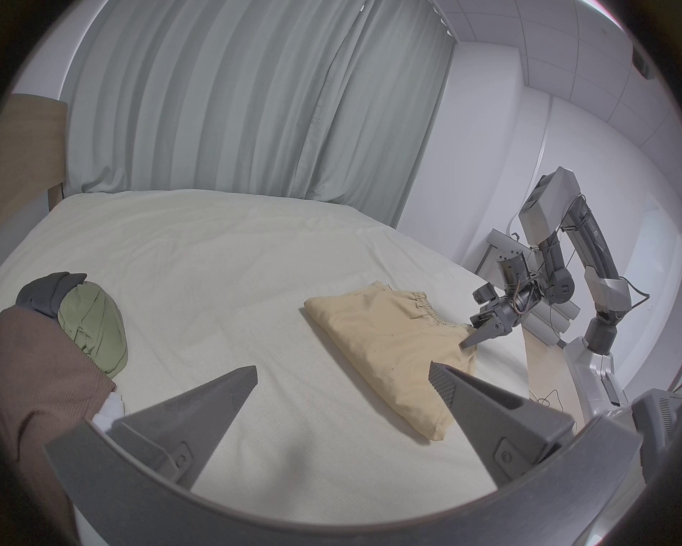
The range offset of the spot at pixel (453, 345) beyond the spot at pixel (233, 382) is 19.3 cm.
In this image, the depth of the spot at pixel (401, 286) is roughly 47.8 cm.
The camera is separated from the spot at pixel (390, 357) by 22.1 cm.
From the lens, the spot at pixel (292, 174) is about 116.5 cm away.
Measured from the camera, the spot at pixel (465, 147) is 156.4 cm away.
